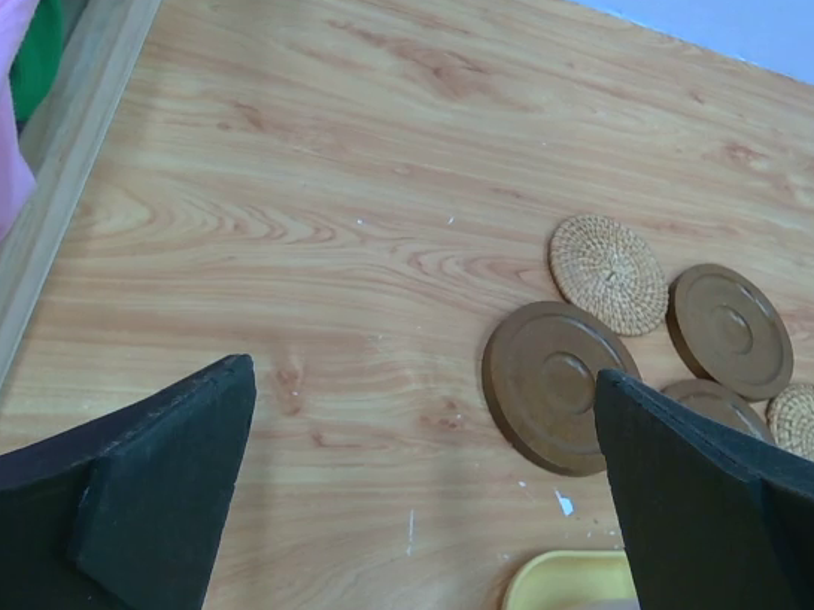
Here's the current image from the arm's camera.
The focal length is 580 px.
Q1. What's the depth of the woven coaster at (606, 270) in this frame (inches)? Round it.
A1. 16 in or so.

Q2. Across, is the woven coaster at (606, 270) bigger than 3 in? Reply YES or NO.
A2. YES.

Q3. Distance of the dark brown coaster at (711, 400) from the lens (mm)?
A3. It's roughly 391 mm from the lens.

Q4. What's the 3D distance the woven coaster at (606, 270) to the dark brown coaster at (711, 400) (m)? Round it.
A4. Estimated: 0.11 m.

